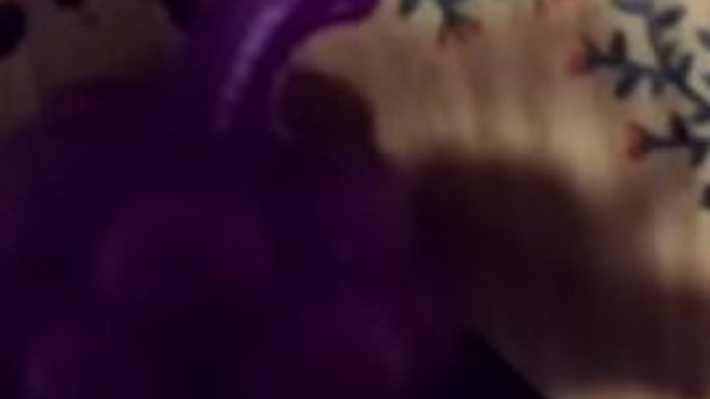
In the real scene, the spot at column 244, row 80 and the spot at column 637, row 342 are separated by 6.8 cm, point to point.
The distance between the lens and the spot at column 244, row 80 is 10.7 cm.
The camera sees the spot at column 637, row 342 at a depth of 13.9 cm.
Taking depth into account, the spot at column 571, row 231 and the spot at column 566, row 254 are 0.3 cm apart.
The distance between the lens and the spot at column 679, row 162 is 12.6 cm.
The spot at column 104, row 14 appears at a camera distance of 11.9 cm.
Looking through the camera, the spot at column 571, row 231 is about 13.2 cm away.
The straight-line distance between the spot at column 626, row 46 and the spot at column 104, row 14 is 6.3 cm.
